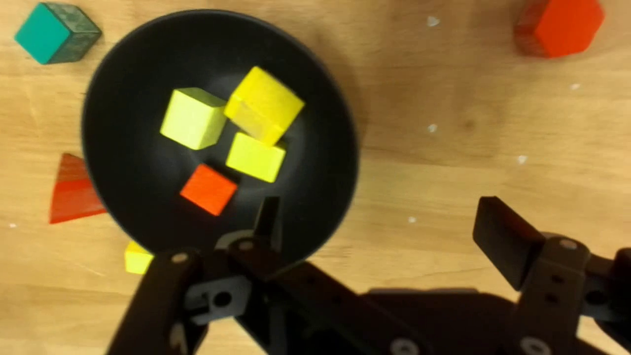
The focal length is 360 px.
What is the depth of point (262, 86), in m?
0.230
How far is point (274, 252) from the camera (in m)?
0.112
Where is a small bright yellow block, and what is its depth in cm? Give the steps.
Location: (263, 106)
Edges: (237, 87), (289, 126)
Apparent size = √((289 - 237)² + (126 - 87)²) = 65 px
True size ≈ 4.0 cm
Depth = focal length · true size / apparent size = 360 · 4.0 / 65 = 22.2 cm
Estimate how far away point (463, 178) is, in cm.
28.1
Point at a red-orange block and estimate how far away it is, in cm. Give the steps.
Location: (209, 189)
Edges: (190, 177), (227, 202)
Apparent size = √((227 - 190)² + (202 - 177)²) = 45 px
True size ≈ 3.3 cm
Depth = focal length · true size / apparent size = 360 · 3.3 / 45 = 26.4 cm
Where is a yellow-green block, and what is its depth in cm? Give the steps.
Location: (193, 122)
Edges: (168, 106), (221, 130)
Apparent size = √((221 - 168)² + (130 - 106)²) = 58 px
True size ≈ 4.0 cm
Depth = focal length · true size / apparent size = 360 · 4.0 / 58 = 24.8 cm
